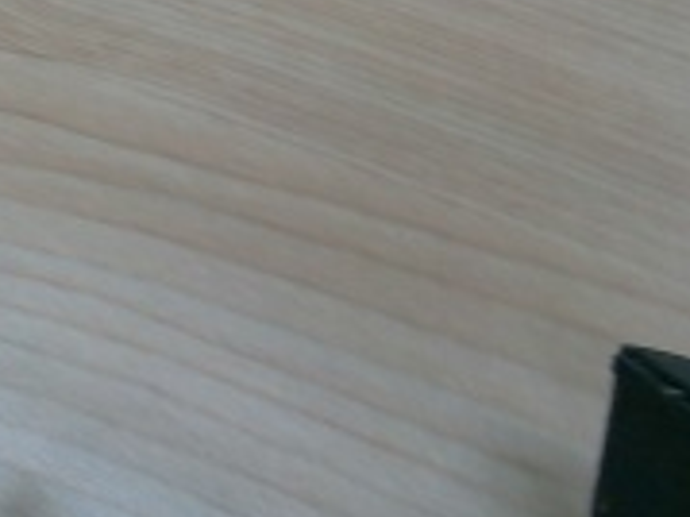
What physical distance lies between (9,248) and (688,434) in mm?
93

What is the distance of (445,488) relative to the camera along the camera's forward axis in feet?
0.36

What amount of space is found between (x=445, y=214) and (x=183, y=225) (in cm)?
4.1

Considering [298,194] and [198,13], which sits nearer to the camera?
[298,194]

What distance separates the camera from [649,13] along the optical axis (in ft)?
0.54

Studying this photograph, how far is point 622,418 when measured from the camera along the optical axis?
8.8 cm

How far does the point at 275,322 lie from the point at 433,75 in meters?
0.06

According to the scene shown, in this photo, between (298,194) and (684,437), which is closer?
(684,437)

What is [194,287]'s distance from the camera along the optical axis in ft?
0.40

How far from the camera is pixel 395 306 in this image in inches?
4.89

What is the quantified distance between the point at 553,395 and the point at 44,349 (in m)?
0.07

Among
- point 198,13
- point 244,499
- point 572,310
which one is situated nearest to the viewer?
point 244,499

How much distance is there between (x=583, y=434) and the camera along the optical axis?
11.7 cm

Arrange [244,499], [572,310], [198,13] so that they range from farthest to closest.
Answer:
[198,13] → [572,310] → [244,499]

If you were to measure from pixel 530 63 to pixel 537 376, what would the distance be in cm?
6.1

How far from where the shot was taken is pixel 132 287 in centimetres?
12.0

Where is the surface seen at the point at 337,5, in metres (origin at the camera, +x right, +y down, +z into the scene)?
(-0.002, -0.045, 0.158)

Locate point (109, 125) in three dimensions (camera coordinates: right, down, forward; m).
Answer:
(-0.039, -0.022, 0.137)

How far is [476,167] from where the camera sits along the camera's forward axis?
14.1 centimetres

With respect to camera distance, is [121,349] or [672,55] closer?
[121,349]

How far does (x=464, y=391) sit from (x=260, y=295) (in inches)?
1.25

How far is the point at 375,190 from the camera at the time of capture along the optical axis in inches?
5.34

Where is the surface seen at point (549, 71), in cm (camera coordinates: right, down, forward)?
(3.4, -3.2, 15.5)
